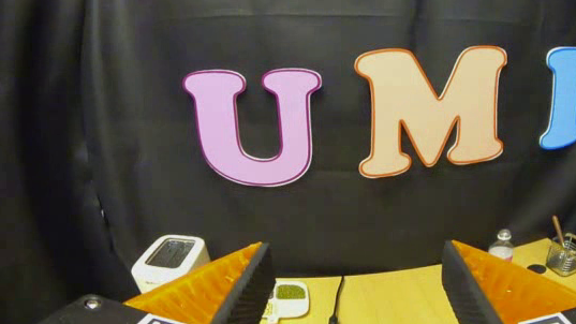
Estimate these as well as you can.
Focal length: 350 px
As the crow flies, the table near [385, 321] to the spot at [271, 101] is 61.4 cm.
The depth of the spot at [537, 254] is 77.0 cm.
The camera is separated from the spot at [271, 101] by 76.9 cm.
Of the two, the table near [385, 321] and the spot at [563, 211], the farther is the spot at [563, 211].
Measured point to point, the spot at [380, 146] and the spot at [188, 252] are 52.2 cm apart.
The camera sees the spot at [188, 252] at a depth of 73.9 cm.
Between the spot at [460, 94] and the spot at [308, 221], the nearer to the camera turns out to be the spot at [460, 94].
